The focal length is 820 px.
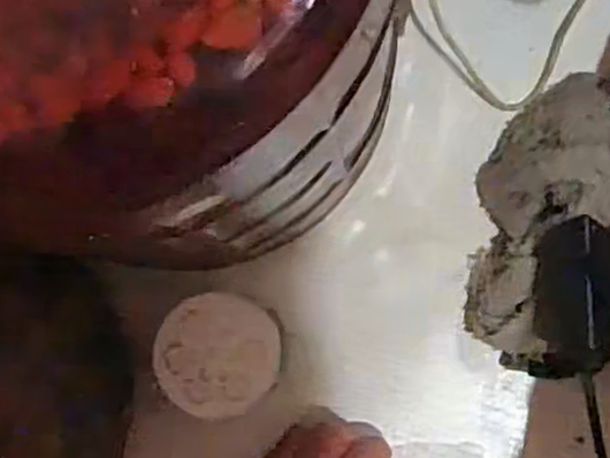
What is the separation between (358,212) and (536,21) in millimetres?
153

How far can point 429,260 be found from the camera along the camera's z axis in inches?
18.14

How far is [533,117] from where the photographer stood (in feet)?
1.47

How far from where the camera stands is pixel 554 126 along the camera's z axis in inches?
17.26

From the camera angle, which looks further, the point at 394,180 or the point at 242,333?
the point at 394,180

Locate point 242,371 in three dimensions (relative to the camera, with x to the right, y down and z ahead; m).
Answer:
(-0.031, 0.073, 0.427)

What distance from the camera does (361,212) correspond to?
460mm

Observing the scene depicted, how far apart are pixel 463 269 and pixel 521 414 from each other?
3.38 inches

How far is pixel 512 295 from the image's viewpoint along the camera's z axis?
0.43 metres

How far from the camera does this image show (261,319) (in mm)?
432

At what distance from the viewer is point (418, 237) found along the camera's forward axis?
1.511 ft

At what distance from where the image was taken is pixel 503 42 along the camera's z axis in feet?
1.53

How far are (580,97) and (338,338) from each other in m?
0.19

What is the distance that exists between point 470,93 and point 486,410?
0.18 meters

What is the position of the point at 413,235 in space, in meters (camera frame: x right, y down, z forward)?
(0.062, 0.004, 0.461)

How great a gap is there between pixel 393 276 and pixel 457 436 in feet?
0.31

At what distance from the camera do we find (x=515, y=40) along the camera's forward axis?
46.6 centimetres

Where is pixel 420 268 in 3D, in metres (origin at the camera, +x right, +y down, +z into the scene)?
(0.066, 0.023, 0.461)

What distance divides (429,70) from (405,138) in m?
0.04
